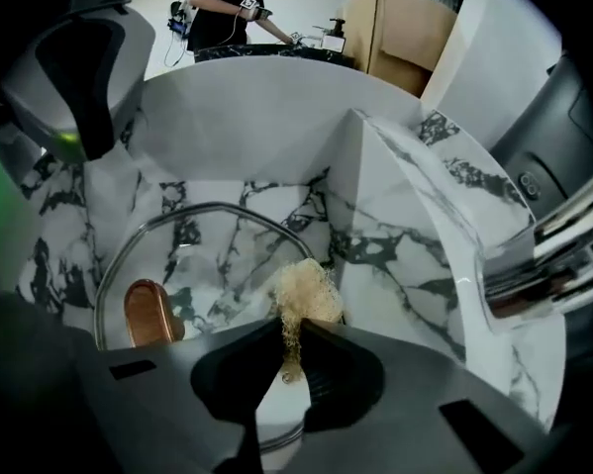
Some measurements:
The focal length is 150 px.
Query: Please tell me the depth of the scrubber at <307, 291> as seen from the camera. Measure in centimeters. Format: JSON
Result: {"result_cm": 12}
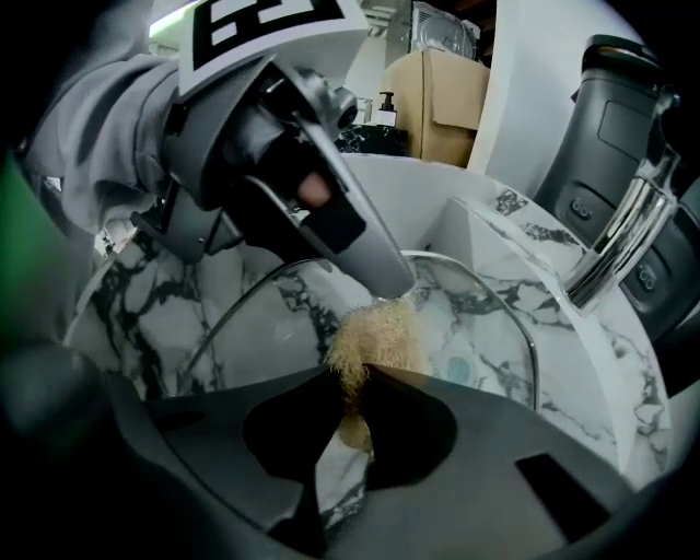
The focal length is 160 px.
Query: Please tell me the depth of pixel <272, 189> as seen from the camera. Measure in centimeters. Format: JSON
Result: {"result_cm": 6}
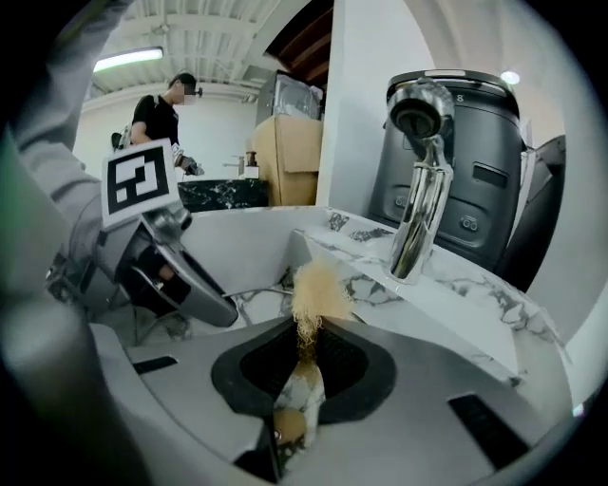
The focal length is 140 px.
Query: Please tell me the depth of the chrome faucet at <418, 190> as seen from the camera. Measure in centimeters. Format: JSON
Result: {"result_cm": 13}
